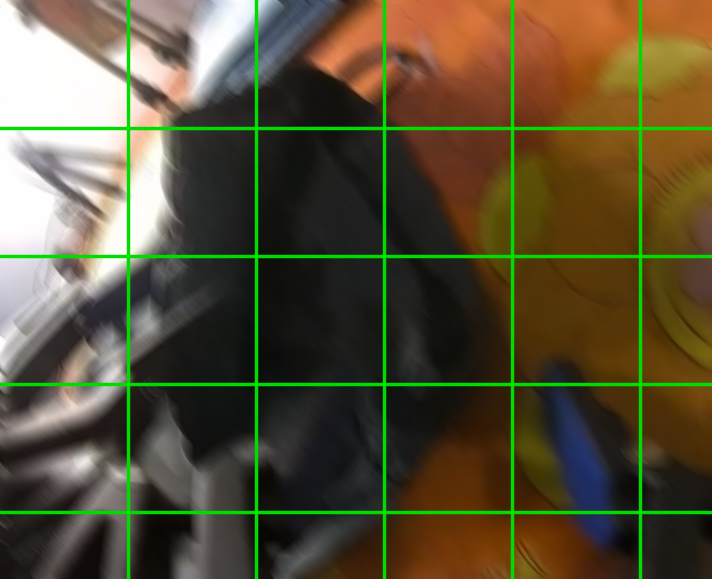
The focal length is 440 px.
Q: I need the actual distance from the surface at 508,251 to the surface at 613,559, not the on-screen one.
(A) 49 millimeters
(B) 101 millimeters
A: (B) 101 millimeters
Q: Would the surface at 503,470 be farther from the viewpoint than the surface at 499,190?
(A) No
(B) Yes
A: (A) No
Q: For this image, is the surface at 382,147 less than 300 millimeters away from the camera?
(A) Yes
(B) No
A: (A) Yes
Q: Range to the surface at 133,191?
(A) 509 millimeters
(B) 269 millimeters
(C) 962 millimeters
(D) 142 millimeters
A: (A) 509 millimeters
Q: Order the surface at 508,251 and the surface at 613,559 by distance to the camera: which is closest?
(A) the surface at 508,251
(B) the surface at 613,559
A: (B) the surface at 613,559
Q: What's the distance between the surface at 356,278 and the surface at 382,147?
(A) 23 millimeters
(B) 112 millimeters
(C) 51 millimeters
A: (C) 51 millimeters
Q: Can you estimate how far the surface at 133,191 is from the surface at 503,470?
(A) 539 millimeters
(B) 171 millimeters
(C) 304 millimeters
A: (A) 539 millimeters
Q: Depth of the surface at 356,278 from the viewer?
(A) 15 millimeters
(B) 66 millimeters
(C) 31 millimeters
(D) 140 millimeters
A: (D) 140 millimeters
